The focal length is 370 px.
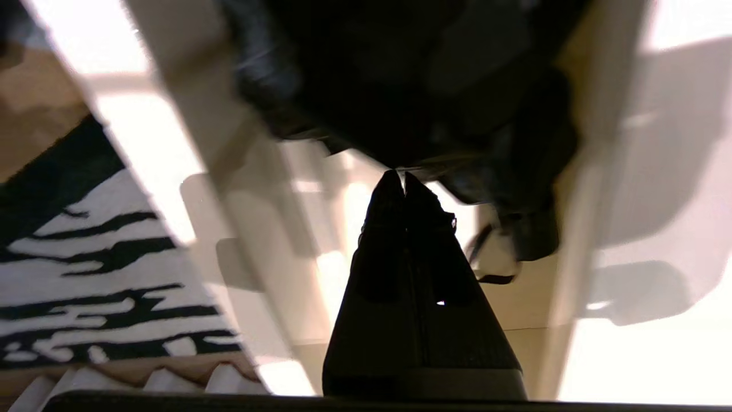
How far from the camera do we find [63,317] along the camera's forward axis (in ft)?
2.71

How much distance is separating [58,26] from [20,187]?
0.75 meters

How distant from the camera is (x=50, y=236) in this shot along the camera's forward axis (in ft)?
2.25

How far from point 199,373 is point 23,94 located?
709 millimetres

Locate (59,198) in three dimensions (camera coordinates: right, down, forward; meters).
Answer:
(-0.530, -0.014, 0.634)

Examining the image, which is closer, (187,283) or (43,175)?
(43,175)

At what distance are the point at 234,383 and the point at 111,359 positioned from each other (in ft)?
1.06

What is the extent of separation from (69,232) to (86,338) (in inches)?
13.64

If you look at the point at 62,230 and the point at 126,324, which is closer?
the point at 62,230

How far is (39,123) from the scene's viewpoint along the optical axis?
554 millimetres

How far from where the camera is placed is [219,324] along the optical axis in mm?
814

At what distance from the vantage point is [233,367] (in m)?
0.90

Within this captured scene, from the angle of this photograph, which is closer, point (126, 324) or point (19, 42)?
point (19, 42)

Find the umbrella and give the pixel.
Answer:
(412, 85)

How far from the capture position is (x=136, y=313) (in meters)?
0.81

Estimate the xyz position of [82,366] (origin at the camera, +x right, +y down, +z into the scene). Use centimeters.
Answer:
(-72.7, 40.9, 93.9)

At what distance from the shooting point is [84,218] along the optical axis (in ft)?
2.15

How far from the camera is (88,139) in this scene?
56.7cm
